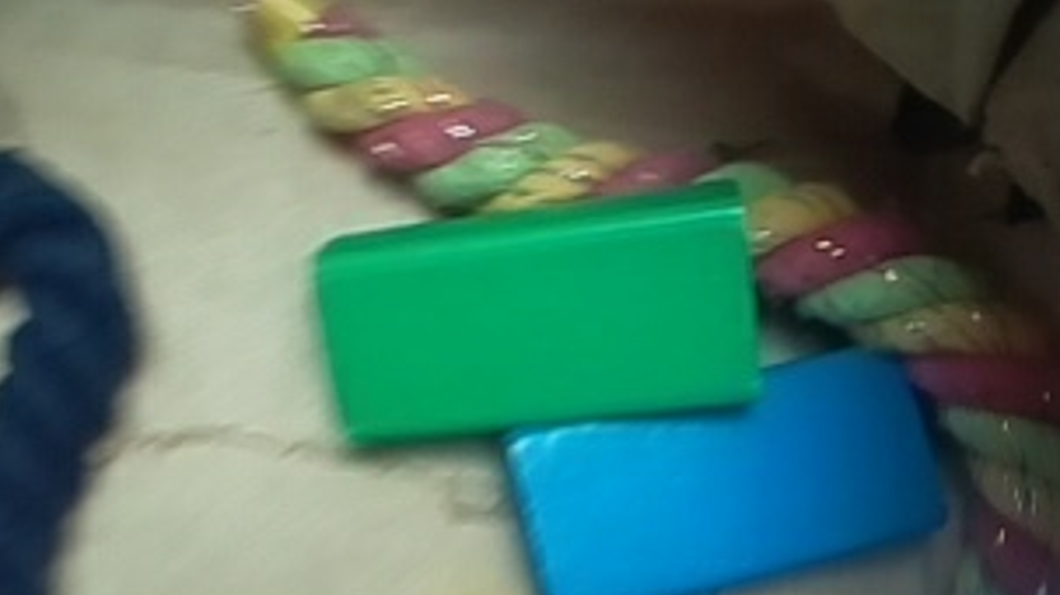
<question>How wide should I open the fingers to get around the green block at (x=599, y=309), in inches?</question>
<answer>1.2 inches</answer>
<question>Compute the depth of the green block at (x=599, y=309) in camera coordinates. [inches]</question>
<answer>6.7 inches</answer>
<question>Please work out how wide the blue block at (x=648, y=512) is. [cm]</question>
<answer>2.6 centimeters</answer>
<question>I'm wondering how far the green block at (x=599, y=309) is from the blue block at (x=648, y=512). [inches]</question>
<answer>1.2 inches</answer>
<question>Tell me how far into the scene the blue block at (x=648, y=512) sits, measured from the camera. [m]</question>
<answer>0.173 meters</answer>
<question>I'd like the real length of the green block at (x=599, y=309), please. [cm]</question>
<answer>6.4 centimeters</answer>
